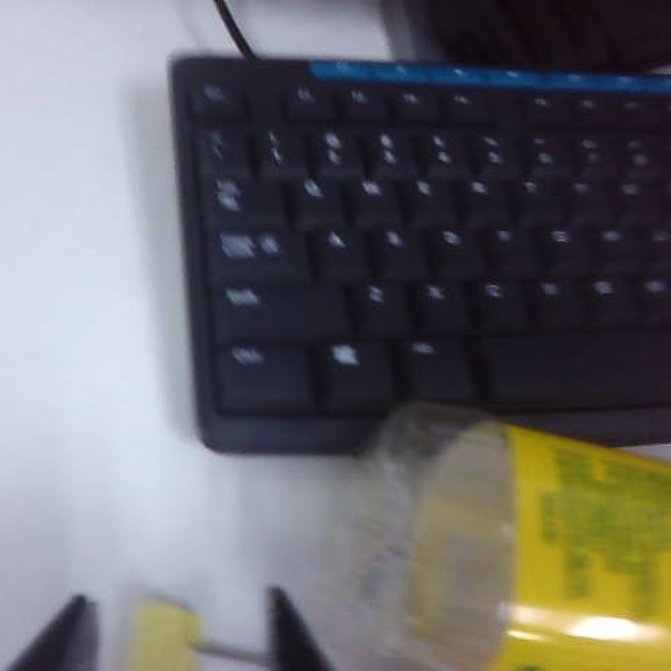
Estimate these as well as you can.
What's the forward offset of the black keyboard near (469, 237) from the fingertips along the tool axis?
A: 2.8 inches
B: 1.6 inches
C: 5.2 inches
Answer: C
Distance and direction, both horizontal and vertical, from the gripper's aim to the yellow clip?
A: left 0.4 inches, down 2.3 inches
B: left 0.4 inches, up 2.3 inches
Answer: A
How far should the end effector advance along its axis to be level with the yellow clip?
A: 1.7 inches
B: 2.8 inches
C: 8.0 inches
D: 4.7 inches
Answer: A
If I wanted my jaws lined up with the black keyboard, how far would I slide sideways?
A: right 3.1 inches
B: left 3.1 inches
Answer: A
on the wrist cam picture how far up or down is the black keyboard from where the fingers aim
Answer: Up 0.4 inches
